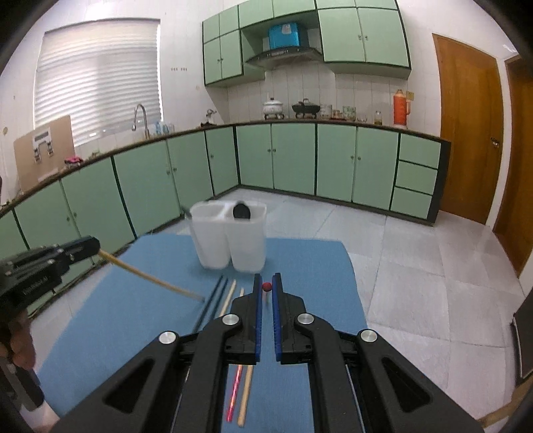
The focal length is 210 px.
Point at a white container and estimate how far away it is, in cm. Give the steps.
Location: (245, 235)
Edges: (227, 236), (265, 237)
Size in pixels = sqrt((265 - 227)^2 + (237 - 236)^2) = 38 px
Physical size ≈ 6.8 cm
Depth = focal length * physical size / size in pixels = 210 * 6.8 / 38 = 37.6 cm
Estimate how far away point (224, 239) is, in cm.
37.8
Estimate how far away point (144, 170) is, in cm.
133.9
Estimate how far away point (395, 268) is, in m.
1.052
